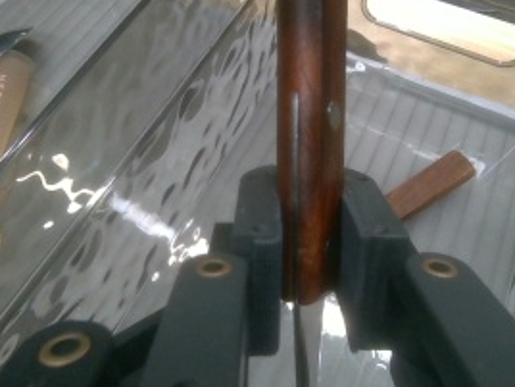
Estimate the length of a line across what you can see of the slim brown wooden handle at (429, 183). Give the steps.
Real size ~ 1.4 cm
Opposite edges: (422, 172), (439, 198)
Apparent size = sqrt((439 - 422)**2 + (198 - 172)**2) = 31 px
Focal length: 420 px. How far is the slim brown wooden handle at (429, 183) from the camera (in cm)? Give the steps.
Distance from the camera = focal length * real size / apparent size = 420 * 1.4 / 31 = 19.0 cm
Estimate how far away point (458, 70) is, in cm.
22.8
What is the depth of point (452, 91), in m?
0.24
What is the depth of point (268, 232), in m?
0.08
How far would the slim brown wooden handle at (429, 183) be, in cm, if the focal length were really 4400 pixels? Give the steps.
Distance from the camera = focal length * real size / apparent size = 4400 * 1.4 / 31 = 198.7 cm
